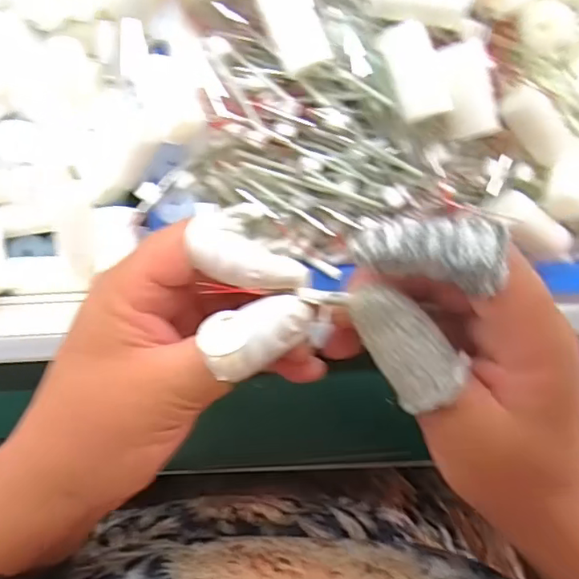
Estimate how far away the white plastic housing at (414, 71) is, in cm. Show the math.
Endpoints: (397, 23), (431, 117)
True size ≈ 4.4 cm
Size in the image = sqrt((431 - 397)^2 + (117 - 23)^2) = 100 px
Focal length ≈ 560 px
Distance from the camera = focal length * true size / size in the image = 560 * 4.4 / 100 = 24.6 cm
